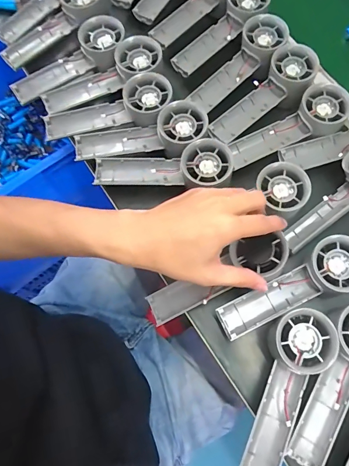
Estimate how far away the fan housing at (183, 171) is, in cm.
39.0
